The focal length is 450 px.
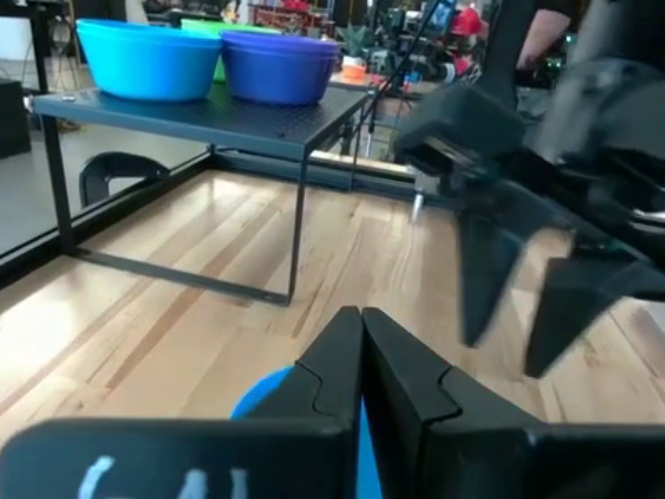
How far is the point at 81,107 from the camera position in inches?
13.40

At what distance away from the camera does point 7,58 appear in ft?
11.813

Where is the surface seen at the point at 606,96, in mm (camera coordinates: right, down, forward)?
(129, -72, 213)

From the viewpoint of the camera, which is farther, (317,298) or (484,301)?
(317,298)

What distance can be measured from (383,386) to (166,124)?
0.306 metres

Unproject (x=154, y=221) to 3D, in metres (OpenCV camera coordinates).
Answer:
(-0.194, -0.031, 0.487)

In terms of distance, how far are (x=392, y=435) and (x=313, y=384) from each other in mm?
20

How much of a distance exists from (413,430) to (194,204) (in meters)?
0.512

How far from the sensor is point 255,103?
42.7 cm

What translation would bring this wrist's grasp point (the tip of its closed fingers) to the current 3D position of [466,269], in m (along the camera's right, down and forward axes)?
(0.058, -0.010, 0.116)

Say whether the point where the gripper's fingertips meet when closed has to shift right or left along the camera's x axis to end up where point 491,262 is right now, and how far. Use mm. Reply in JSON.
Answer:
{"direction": "right", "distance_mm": 69}

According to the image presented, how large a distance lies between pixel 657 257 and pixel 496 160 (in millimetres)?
103

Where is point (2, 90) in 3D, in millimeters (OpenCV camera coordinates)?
(-2171, -1042, 2895)

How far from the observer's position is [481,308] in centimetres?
22.1

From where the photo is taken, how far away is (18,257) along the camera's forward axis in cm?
36.3

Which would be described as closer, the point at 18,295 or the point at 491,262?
the point at 491,262

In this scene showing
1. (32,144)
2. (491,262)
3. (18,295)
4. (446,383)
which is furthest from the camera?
(32,144)

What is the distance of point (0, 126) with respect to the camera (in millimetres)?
2931

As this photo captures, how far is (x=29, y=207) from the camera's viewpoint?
240.0cm

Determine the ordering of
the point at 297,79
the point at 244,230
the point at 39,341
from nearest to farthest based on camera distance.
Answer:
the point at 39,341 < the point at 297,79 < the point at 244,230

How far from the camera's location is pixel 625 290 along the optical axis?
0.758 ft

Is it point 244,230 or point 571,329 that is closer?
point 571,329

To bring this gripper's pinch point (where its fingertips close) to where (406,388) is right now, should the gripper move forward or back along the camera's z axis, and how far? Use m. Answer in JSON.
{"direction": "back", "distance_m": 0.042}

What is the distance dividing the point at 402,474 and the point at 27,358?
0.299m

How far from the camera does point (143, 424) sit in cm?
3.4

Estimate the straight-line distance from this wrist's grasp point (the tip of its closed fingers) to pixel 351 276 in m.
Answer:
0.320

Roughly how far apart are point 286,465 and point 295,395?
0.093 feet
